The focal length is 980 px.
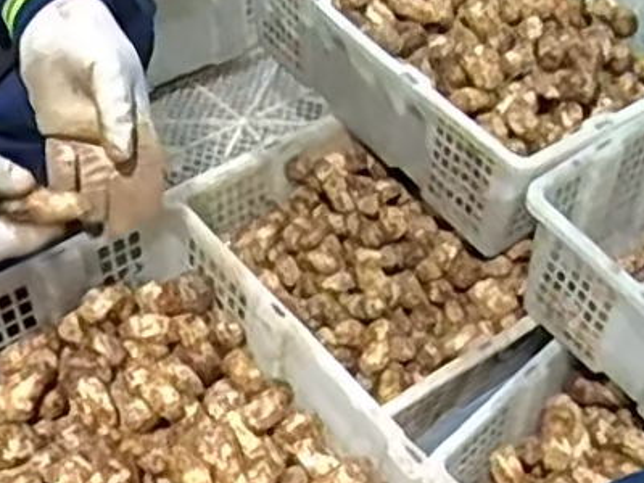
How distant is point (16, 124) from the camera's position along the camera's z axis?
2.667 feet

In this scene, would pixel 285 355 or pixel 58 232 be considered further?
pixel 285 355

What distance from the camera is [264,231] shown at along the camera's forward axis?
1.118 m

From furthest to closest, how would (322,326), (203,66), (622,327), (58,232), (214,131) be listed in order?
(203,66) → (214,131) → (322,326) → (622,327) → (58,232)

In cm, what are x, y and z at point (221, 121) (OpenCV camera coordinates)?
(-14.2, -16.9, 139.3)

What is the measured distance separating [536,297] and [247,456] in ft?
1.243

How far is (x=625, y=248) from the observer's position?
104.1 centimetres

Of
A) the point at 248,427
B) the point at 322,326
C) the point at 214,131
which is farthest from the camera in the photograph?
the point at 214,131

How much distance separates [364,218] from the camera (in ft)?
3.700

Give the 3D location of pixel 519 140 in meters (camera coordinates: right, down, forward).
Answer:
(0.202, -0.103, 1.004)

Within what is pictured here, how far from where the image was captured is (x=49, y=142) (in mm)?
750

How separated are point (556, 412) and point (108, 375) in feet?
1.524

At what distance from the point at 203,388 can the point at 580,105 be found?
1.650ft

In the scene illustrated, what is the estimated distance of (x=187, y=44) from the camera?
148.4cm

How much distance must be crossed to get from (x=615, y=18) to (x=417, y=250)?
351mm

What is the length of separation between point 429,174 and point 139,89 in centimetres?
43.6

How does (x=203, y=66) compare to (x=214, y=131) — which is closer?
(x=214, y=131)

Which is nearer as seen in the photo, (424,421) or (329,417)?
(329,417)

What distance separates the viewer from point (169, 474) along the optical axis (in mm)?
734

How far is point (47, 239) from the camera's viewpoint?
0.675 metres

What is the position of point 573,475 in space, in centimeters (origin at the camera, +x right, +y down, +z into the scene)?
(24.6, 22.9, 95.1)

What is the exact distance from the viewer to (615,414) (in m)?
0.986

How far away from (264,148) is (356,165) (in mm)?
113
